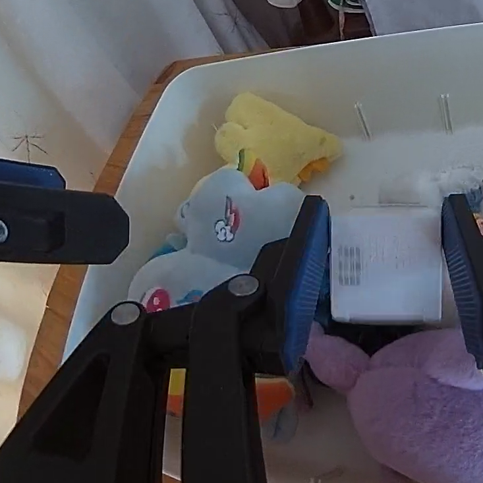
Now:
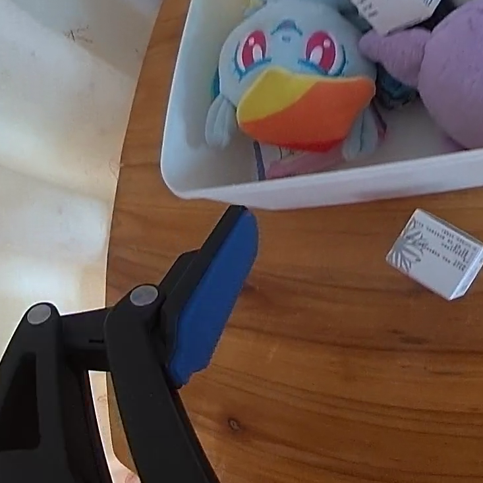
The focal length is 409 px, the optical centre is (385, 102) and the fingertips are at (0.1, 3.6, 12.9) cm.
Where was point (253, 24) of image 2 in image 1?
[163, 276]
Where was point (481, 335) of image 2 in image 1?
out of view
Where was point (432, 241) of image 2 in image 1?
out of view
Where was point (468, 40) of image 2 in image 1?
[408, 410]
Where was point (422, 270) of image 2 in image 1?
out of view
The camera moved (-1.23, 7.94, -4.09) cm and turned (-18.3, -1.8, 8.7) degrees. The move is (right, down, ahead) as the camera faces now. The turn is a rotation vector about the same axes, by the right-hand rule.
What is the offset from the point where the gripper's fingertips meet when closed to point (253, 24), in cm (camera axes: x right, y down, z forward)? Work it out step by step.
Same point in image 1: (163, 276)
Lens distortion: too large to triangulate
Depth: about 20.4 cm
Right of the camera: about -6.9 cm
Down from the camera: about -4.1 cm
From the fingertips = (right, down, depth) - fingertips = (-6.9, -4.1, 20.4) - (0.1, 3.6, 12.9) = (-7.0, -7.7, 7.5) cm
Is that point where the fingertips would close? no
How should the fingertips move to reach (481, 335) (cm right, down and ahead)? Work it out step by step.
Same point in image 1: out of view, so can't triangulate
Depth: about 19.2 cm
Right of the camera: about 5.2 cm
Down from the camera: about 12.7 cm
From the fingertips = (right, down, depth) - fingertips = (5.2, 12.7, 19.2) - (0.1, 3.6, 12.9) = (5.1, 9.1, 6.3) cm
Is that point where the fingertips would close? no
